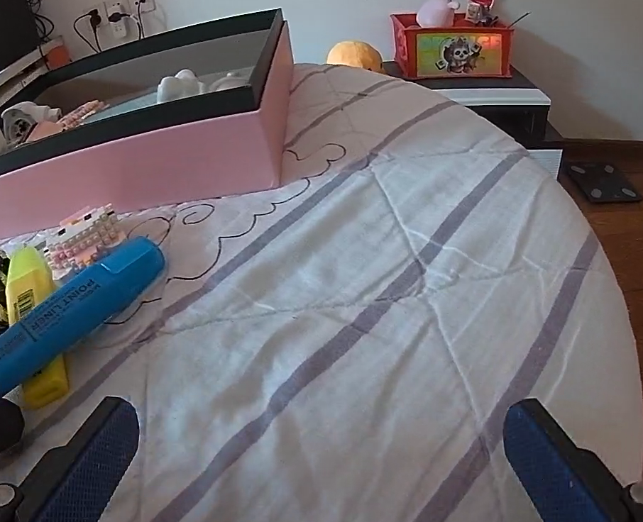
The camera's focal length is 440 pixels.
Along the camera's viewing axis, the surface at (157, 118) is 20.3 centimetres out.
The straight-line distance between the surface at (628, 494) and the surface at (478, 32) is 126.0 centimetres.
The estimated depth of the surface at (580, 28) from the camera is 118.2 centimetres.
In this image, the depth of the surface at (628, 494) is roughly 6.0 centimetres.
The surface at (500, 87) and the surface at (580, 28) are 54.6 centimetres apart.
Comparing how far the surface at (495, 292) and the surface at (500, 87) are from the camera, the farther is the surface at (500, 87).
